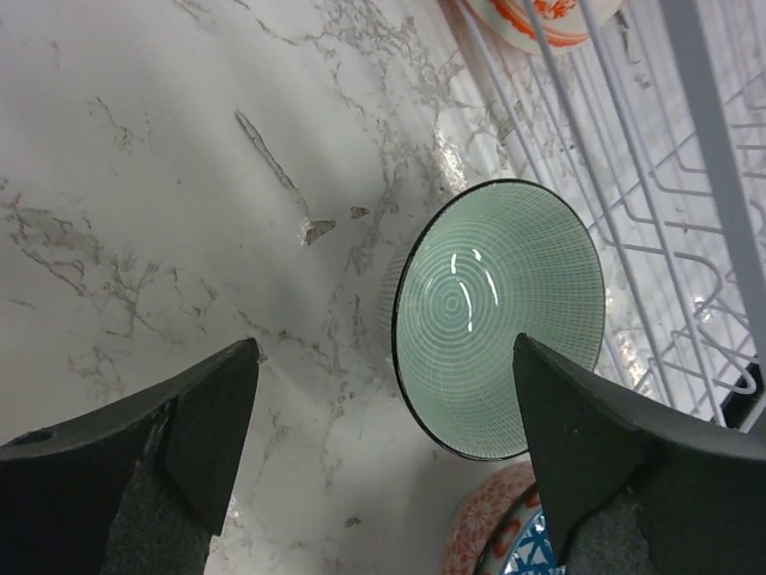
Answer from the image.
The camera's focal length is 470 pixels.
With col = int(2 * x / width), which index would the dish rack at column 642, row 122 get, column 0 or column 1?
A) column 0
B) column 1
B
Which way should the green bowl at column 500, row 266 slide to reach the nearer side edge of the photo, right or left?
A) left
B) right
B
